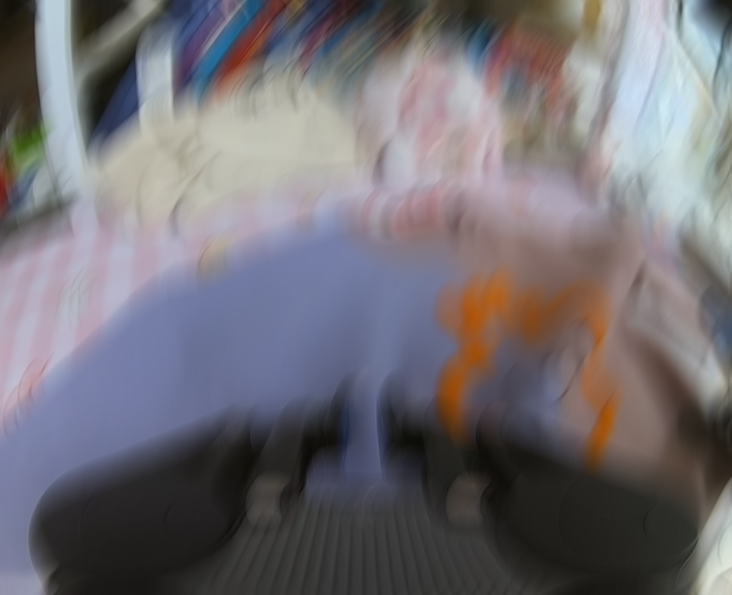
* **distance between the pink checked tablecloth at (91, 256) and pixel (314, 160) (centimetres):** 26.3
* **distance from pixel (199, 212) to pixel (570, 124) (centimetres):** 77.0
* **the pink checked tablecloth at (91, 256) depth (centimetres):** 25.2
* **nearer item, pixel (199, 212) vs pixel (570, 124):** pixel (199, 212)
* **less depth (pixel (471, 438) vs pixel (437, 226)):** pixel (471, 438)
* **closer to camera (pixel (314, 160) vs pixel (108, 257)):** pixel (108, 257)
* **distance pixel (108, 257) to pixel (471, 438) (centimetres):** 33.3
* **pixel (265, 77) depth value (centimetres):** 33.8
